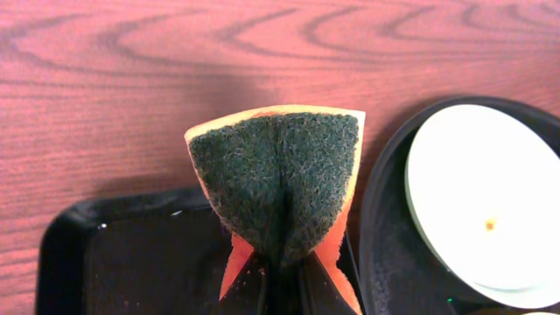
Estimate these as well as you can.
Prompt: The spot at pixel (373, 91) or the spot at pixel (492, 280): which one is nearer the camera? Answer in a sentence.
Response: Of the spot at pixel (373, 91) and the spot at pixel (492, 280), the camera is closer to the spot at pixel (492, 280).

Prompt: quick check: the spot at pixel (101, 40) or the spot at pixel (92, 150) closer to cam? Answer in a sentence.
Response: From the camera's viewpoint, the closer of the spot at pixel (101, 40) and the spot at pixel (92, 150) is the spot at pixel (92, 150).

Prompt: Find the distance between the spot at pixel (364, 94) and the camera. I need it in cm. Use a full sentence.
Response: The camera's distance to the spot at pixel (364, 94) comes out to 30.0 centimetres.

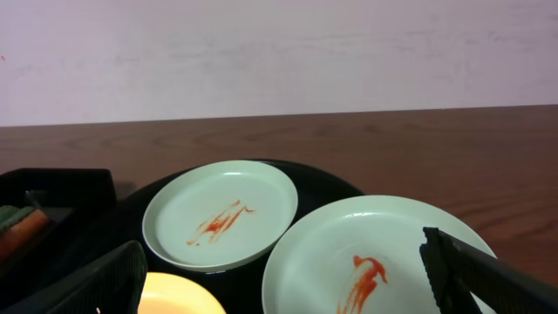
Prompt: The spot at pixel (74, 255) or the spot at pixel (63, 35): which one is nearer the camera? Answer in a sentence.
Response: Of the spot at pixel (74, 255) and the spot at pixel (63, 35), the camera is closer to the spot at pixel (74, 255).

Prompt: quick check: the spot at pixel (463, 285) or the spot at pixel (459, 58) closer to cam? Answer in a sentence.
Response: From the camera's viewpoint, the closer of the spot at pixel (463, 285) and the spot at pixel (459, 58) is the spot at pixel (463, 285).

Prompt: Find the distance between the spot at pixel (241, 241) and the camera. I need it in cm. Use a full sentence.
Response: The camera's distance to the spot at pixel (241, 241) comes out to 31.5 centimetres.

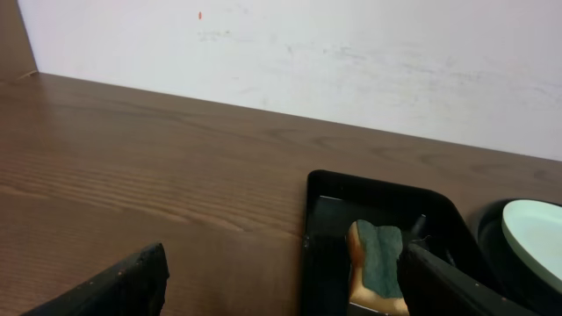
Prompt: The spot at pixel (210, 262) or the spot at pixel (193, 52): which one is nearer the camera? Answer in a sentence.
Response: Of the spot at pixel (210, 262) and the spot at pixel (193, 52), the camera is closer to the spot at pixel (210, 262).

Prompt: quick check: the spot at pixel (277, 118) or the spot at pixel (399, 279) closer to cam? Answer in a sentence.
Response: From the camera's viewpoint, the closer of the spot at pixel (277, 118) and the spot at pixel (399, 279) is the spot at pixel (399, 279).

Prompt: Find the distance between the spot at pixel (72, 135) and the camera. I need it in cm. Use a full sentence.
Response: The camera's distance to the spot at pixel (72, 135) comes out to 42.2 centimetres.

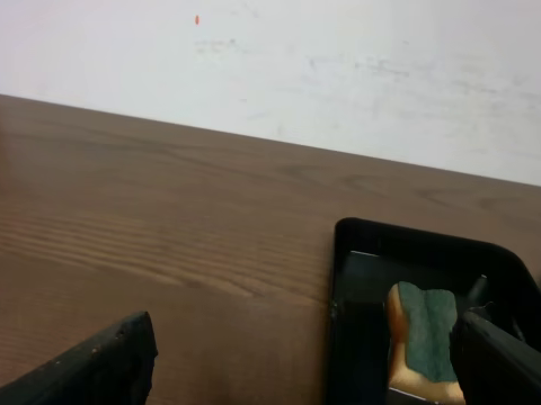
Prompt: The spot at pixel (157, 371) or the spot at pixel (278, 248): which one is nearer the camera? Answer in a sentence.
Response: Of the spot at pixel (157, 371) and the spot at pixel (278, 248), the camera is closer to the spot at pixel (157, 371).

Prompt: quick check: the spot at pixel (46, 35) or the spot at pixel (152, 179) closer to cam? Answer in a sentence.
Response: From the camera's viewpoint, the closer of the spot at pixel (46, 35) and the spot at pixel (152, 179) is the spot at pixel (152, 179).

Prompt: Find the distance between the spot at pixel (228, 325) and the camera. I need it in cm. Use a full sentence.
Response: The camera's distance to the spot at pixel (228, 325) comes out to 29.0 centimetres.

